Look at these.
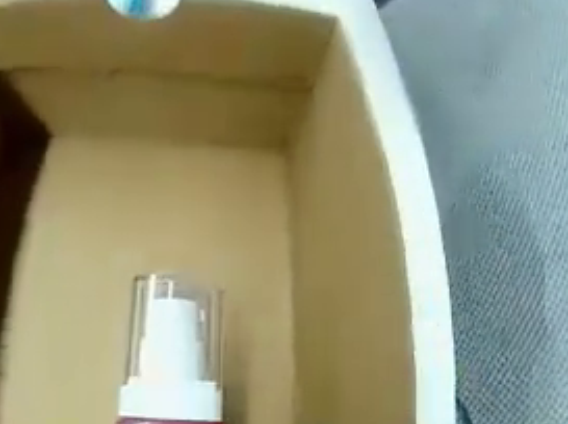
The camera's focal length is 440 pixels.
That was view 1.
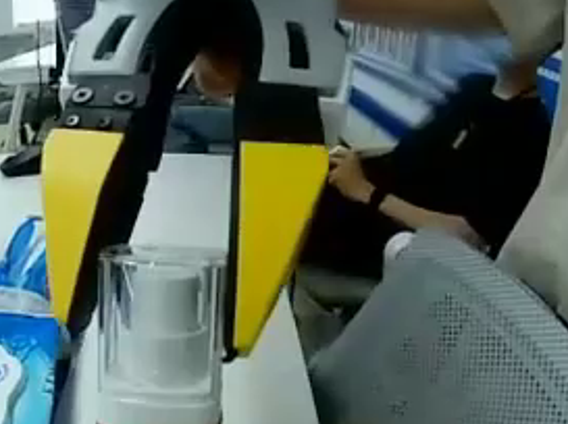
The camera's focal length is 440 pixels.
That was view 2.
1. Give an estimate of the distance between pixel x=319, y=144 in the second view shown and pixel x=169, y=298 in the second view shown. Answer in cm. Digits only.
5.0
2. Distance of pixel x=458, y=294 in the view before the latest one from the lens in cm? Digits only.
27.2
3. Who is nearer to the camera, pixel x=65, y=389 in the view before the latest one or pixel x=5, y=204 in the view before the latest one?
pixel x=65, y=389 in the view before the latest one
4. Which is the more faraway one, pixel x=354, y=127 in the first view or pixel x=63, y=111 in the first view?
pixel x=63, y=111 in the first view
